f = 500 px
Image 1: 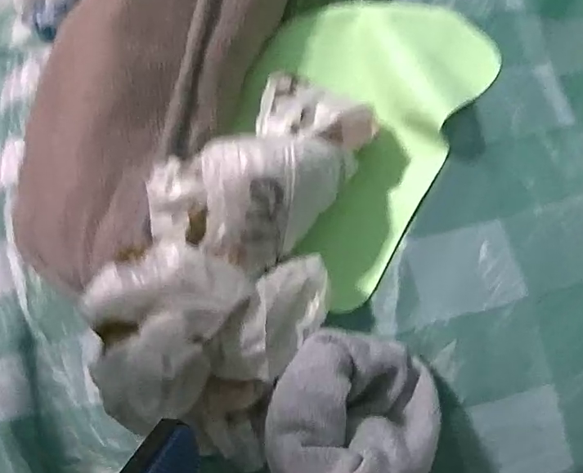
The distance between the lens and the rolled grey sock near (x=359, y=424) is 12.5 cm.
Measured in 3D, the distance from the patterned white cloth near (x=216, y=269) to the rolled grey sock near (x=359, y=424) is 6.0 cm.
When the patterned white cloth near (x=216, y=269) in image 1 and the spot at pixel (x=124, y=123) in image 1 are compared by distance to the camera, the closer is the patterned white cloth near (x=216, y=269) in image 1.
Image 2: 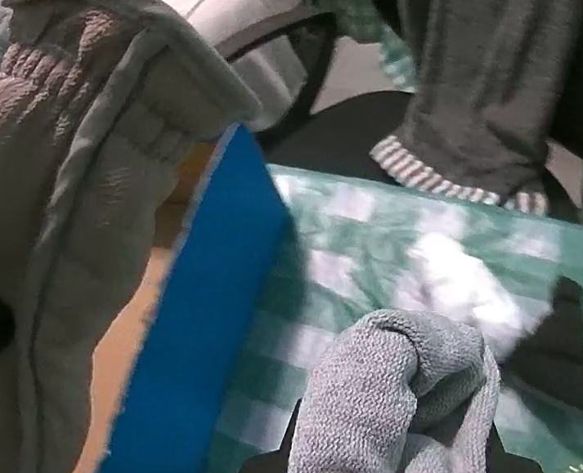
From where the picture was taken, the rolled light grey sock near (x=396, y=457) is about 7.9 cm away.
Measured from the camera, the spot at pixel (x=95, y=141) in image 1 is 18.2 cm away.
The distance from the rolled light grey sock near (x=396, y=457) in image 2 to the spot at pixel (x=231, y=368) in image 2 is 27.0 cm.
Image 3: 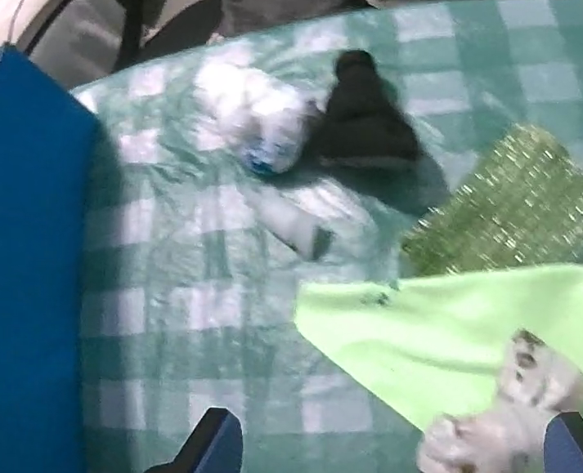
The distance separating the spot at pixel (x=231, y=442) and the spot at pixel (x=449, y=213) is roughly 17.5 cm.
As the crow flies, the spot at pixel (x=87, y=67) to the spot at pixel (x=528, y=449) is 128.7 cm.
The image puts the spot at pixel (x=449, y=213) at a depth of 24.4 cm.
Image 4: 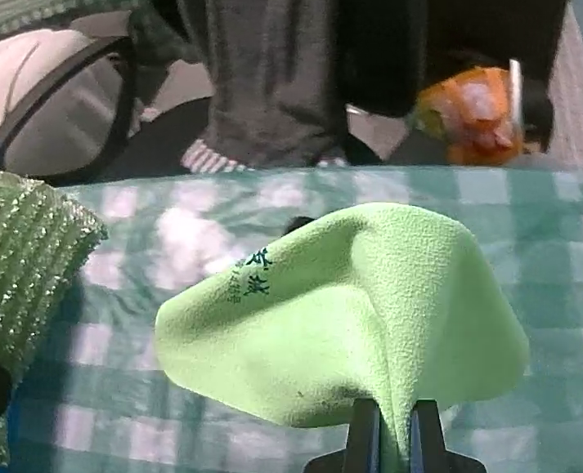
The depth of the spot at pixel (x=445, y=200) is 32.8 cm.
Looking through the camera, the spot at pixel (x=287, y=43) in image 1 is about 19.8 cm away.
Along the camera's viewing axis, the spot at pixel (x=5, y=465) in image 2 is 14.1 cm out.
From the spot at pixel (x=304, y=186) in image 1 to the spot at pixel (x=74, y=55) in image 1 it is 11.8 cm.
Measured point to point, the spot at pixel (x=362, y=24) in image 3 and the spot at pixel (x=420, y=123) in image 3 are 9.4 cm apart.
